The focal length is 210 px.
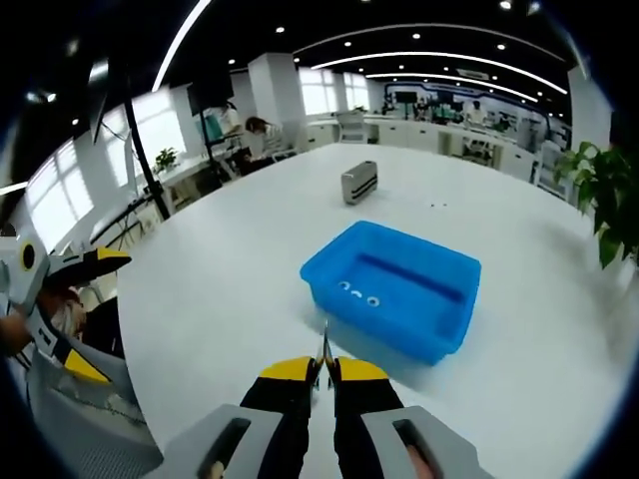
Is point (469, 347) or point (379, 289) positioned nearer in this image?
point (469, 347)

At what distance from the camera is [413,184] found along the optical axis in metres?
0.492

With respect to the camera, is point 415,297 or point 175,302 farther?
point 175,302

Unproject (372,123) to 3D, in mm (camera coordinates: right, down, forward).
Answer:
(653, -1702, 2275)

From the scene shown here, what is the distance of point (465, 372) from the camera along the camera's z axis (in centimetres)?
14.7

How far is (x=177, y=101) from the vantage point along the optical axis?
8.073 ft

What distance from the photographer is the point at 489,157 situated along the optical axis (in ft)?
9.172

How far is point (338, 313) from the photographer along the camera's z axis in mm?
218

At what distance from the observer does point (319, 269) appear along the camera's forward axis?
0.763 feet

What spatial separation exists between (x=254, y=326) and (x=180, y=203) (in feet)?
12.228

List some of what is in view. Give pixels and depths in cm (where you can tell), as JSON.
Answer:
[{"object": "container", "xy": [399, 334], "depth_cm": 16.5}, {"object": "tweezers", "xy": [324, 349]}]

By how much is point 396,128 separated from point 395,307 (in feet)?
8.503

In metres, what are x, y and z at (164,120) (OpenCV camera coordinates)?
(-2.916, -2.513, 2.470)

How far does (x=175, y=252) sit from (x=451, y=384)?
516mm

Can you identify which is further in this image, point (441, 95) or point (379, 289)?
point (441, 95)

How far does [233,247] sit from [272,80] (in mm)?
4051

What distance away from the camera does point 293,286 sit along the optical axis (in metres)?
0.271

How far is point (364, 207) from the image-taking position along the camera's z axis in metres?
0.413
